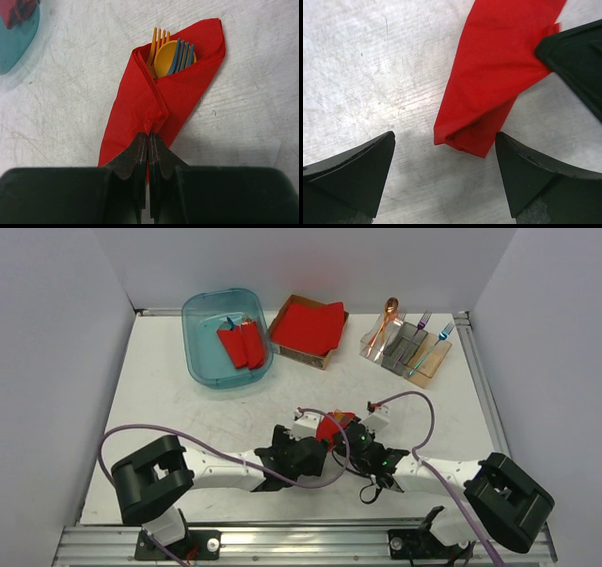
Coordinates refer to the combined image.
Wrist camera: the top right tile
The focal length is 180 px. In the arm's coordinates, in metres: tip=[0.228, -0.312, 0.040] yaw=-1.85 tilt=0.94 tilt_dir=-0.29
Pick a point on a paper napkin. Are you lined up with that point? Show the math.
Paper napkin: at (490, 70)
Where the gripper would land if lowered vertically: (445, 134)
Offset right in the image ≈ 0.035 m
Offset up in the image ≈ 0.052 m
Image right, in the arm's axes = (cos(yaw), sin(yaw)) = (cos(-1.85), sin(-1.85)) = (-0.276, -0.961)
Image up, in the arm's axes = (-sin(yaw), cos(yaw)) = (0.961, -0.276)
Move = offset right × image right + offset up × image up = 0.035 × (-0.276, -0.961) + 0.052 × (0.961, -0.276) = (0.040, -0.048) m
Target = tip + move = (0.228, -0.312) + (0.040, -0.048) = (0.268, -0.360) m
Distance to move = √(0.040² + (-0.048)²) = 0.062 m
Lined up (within 0.02 m)? 0.062 ≥ 0.02, so no
